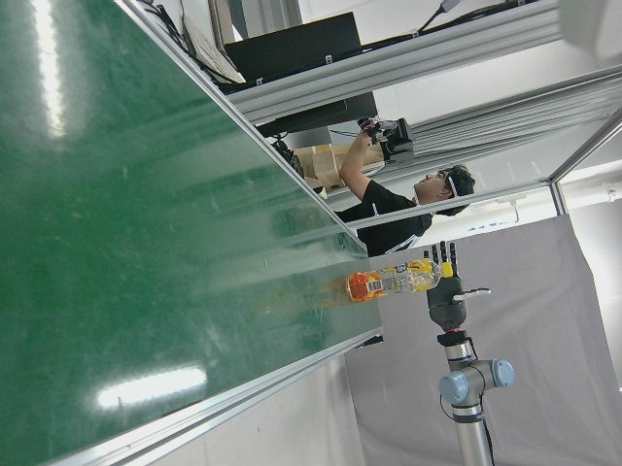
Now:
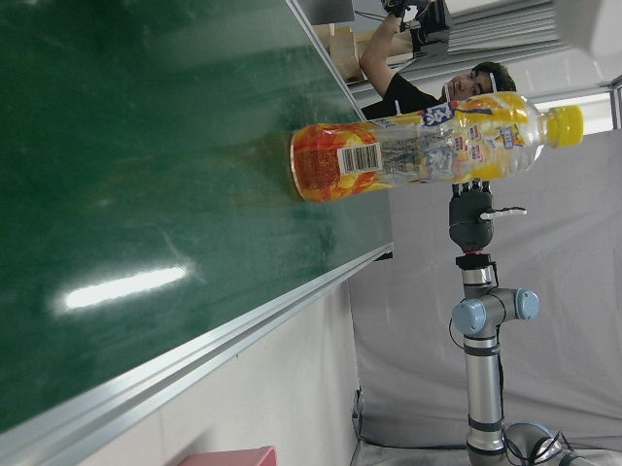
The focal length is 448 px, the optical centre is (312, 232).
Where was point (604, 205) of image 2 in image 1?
[562, 280]
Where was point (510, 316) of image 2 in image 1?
[490, 384]
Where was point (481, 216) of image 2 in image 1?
[454, 298]
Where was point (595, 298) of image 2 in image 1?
[569, 364]
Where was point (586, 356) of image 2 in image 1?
[571, 421]
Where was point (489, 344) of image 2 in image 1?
[474, 411]
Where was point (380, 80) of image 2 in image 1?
[357, 185]
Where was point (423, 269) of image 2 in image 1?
[412, 350]
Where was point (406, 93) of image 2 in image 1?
[382, 197]
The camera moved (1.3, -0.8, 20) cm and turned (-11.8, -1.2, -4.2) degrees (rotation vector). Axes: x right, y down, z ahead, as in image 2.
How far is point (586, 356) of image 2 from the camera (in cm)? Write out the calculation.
Match in image 1: (571, 421)
Lens distortion: small
Corrected for the turn = (571, 421) rotated by (11.8, 1.2, 4.2) degrees = (556, 339)
Shift in x = 556 − 586 = -30 px
Pixels from centre = 556 − 312 = 244 px
Depth = (focal length × move right − pixels from centre × move ahead) ÷ shift = (448 × 1.3 − 244 × 20) ÷ (-30) = (582.4 − 4880) ÷ (-30) = -4297.6 ÷ (-30) = 143.3 cm
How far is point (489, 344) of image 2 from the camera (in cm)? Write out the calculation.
Match in image 1: (474, 411)
Lens distortion: small
Corrected for the turn = (474, 411) rotated by (11.8, 1.2, 4.2) degrees = (465, 323)
Shift in x = 465 − 489 = -24 px
Pixels from centre = 465 − 312 = 153 px
Depth = (focal length × move right − pixels from centre × move ahead) ÷ shift = (448 × 1.3 − 153 × 20) ÷ (-24) = (582.4 − 3060) ÷ (-24) = -2477.6 ÷ (-24) = 103.2 cm
